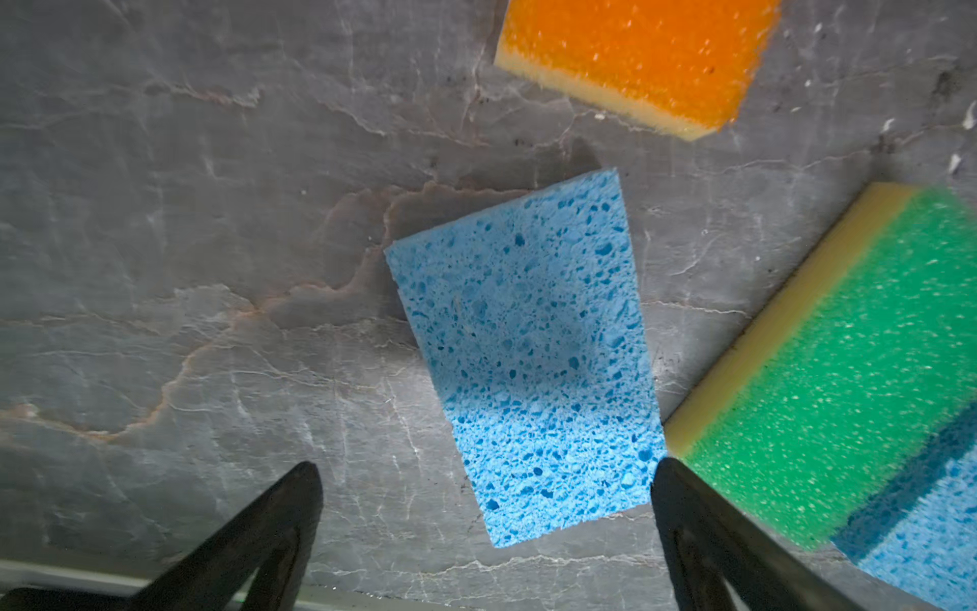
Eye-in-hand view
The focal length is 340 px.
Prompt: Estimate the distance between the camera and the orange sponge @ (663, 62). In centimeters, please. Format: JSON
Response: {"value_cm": 9.2}

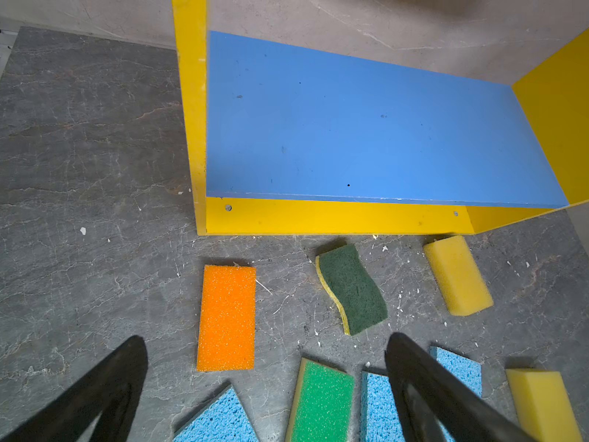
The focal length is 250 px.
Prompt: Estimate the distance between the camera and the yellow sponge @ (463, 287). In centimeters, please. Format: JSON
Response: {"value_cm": 39.5}

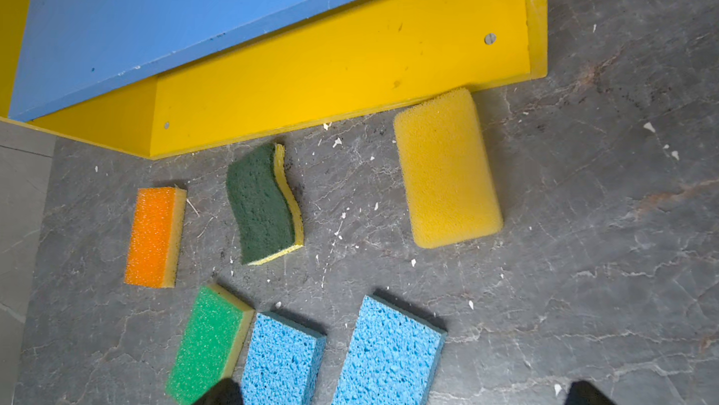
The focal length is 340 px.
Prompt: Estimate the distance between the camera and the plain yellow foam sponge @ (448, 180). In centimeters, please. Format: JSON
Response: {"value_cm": 26.8}

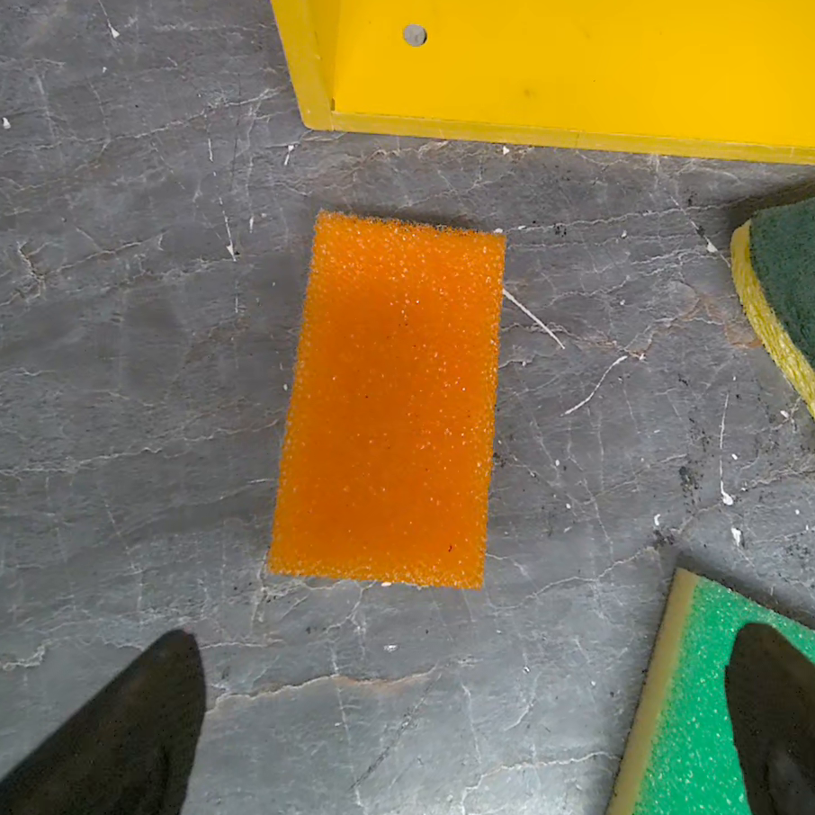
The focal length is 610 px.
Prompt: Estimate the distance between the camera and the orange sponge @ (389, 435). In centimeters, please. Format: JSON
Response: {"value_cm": 19.8}

